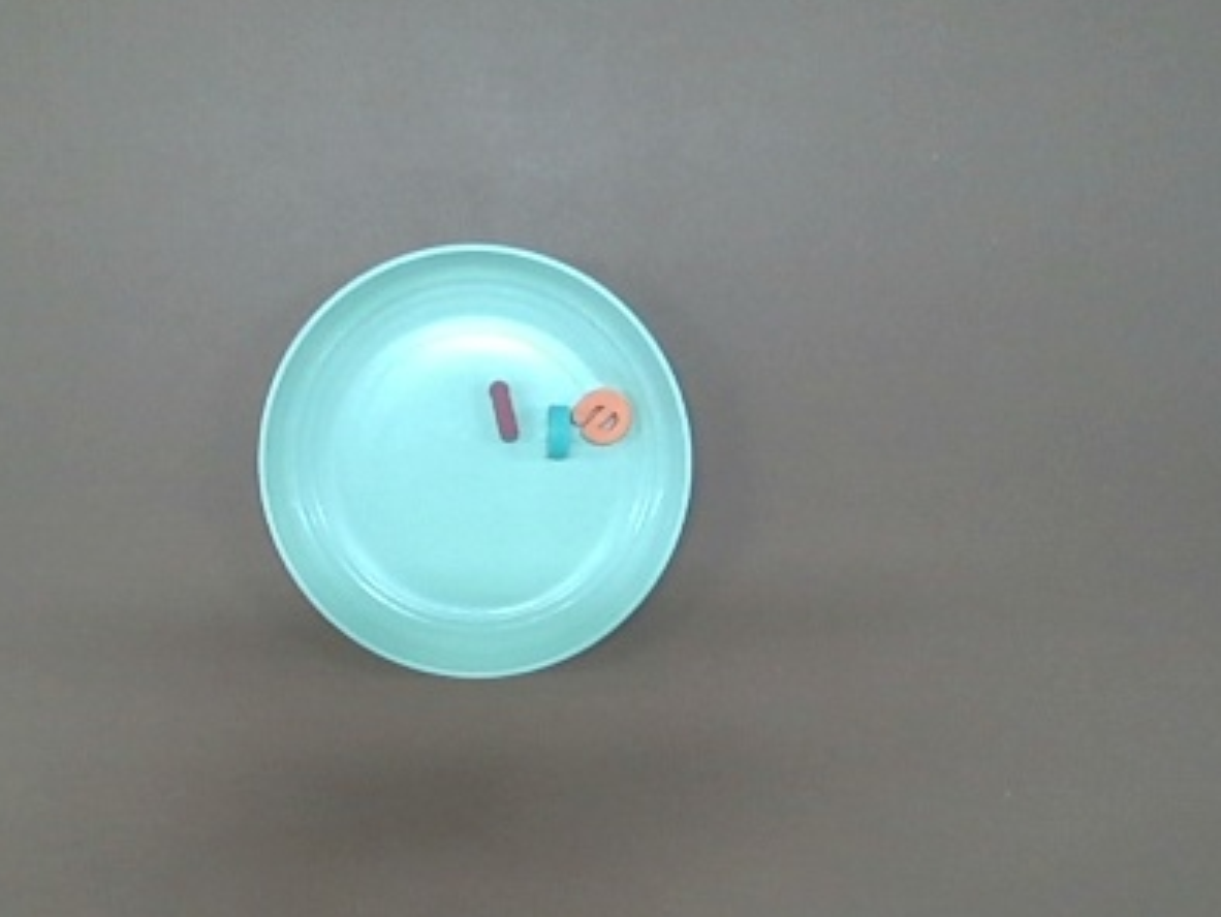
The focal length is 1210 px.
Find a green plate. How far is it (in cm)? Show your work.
Position in the image: (392, 509)
Edge pixels: (258, 461), (692, 461)
Size in the image = 692 − 258 = 434 px
Physical size ≈ 19.8 cm
Depth = focal length × physical size ÷ size in the image = 1210 × 19.8 ÷ 434 = 55.2 cm
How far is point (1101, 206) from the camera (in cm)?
54.5
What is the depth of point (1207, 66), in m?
0.533
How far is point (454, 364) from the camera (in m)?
0.556
